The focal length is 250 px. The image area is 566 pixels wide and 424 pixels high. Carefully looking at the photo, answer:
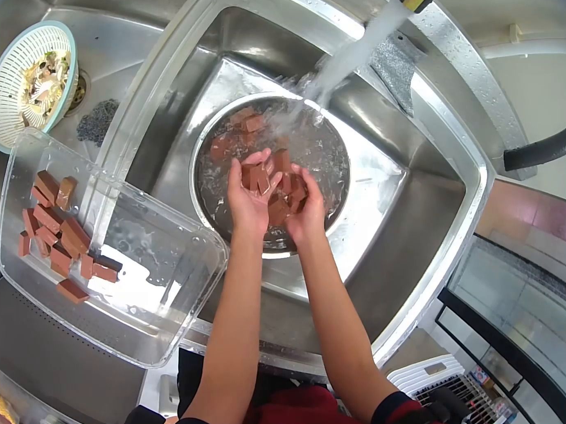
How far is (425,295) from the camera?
0.416m

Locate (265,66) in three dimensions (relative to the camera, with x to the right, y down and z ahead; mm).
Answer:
(-25, -275, 418)

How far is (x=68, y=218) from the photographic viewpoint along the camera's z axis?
0.235m

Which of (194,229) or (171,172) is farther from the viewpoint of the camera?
(171,172)

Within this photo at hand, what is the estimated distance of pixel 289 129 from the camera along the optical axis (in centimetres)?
38.7

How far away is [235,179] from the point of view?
0.348 metres

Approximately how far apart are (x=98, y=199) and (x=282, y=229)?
297 millimetres

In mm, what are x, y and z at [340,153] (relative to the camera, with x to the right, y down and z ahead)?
(100, -101, 416)

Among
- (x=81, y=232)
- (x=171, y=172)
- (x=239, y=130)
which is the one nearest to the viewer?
(x=81, y=232)

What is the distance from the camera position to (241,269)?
33.0 centimetres

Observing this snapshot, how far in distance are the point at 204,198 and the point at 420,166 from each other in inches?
19.09

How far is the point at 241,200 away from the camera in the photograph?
0.347 metres

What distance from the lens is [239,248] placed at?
0.341 m

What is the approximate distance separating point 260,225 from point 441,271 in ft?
1.186

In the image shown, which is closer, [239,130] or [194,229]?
[194,229]

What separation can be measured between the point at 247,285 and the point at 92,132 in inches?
15.96

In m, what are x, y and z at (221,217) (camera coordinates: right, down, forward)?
(-0.103, 0.009, 0.413)

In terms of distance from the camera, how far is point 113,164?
0.819ft

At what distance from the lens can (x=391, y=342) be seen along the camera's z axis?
0.432m

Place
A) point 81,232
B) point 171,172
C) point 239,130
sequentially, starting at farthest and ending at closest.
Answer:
point 171,172 → point 239,130 → point 81,232

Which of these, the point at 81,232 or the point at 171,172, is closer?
the point at 81,232

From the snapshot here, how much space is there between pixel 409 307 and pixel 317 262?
9.12 inches

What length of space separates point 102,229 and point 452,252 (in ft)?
1.924
